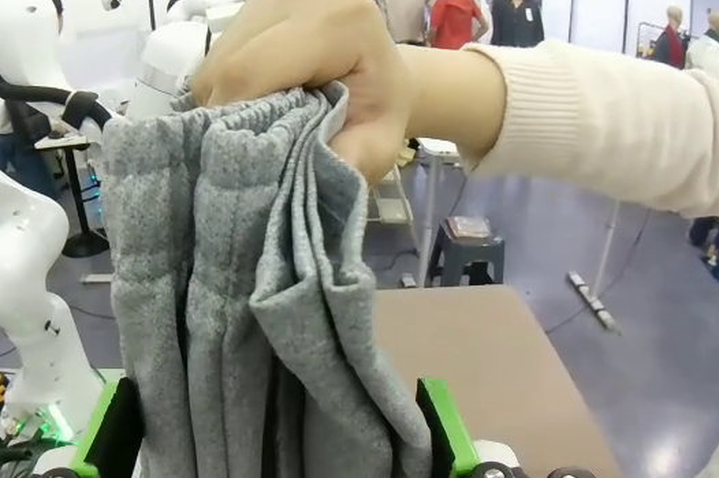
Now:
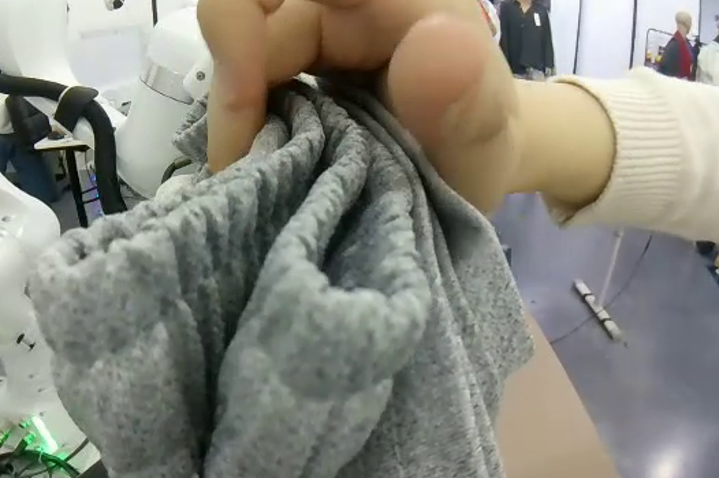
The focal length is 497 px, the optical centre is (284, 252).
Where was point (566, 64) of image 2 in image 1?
hidden
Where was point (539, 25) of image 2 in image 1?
[531, 20]
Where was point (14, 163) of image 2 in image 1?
[13, 162]
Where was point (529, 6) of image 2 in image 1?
[521, 1]
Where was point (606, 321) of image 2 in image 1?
[600, 311]
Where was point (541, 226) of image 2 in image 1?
[533, 217]
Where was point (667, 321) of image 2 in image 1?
[660, 311]
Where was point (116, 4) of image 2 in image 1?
[113, 4]
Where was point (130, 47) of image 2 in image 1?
[128, 46]
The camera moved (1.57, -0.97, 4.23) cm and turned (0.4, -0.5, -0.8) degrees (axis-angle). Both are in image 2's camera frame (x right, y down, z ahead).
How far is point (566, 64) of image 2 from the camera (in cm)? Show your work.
Same point in image 1: hidden, so can't triangulate
Estimated depth ≈ 504.7 cm
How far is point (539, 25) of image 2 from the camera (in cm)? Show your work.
Same point in image 1: (531, 20)
Lens distortion: too large to triangulate
Estimated depth ≈ 361.2 cm
